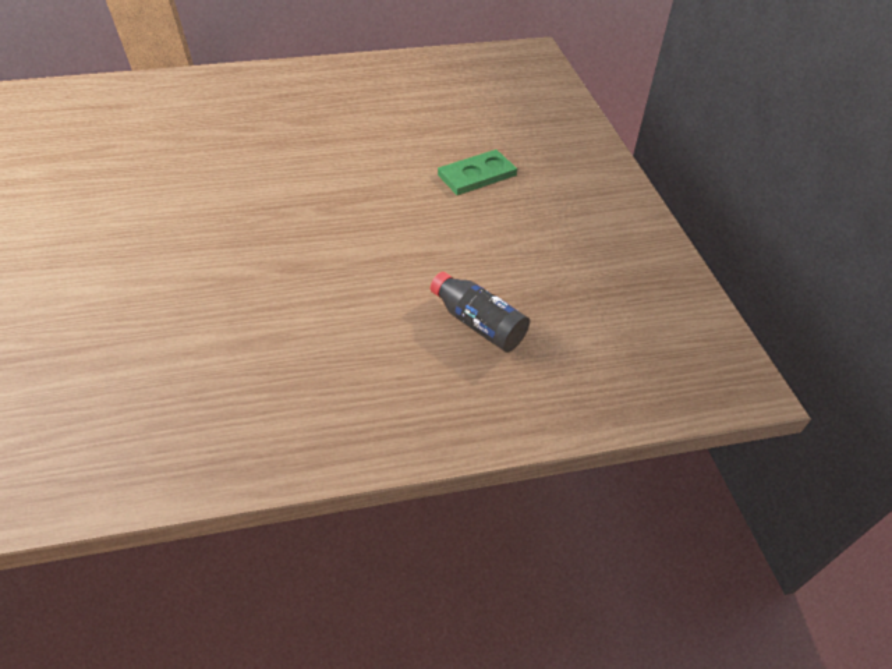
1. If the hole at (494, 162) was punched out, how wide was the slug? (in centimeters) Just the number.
3
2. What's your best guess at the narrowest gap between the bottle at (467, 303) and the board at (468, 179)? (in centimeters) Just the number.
20
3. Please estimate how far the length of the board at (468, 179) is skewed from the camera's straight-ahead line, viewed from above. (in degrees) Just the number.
61
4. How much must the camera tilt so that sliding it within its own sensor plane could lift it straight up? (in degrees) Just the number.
49
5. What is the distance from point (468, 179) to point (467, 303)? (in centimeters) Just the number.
29
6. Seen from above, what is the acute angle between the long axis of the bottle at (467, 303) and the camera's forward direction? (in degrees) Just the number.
47
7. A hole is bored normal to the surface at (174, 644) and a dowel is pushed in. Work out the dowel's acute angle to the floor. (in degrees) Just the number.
90
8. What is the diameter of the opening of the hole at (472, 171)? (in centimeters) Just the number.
3
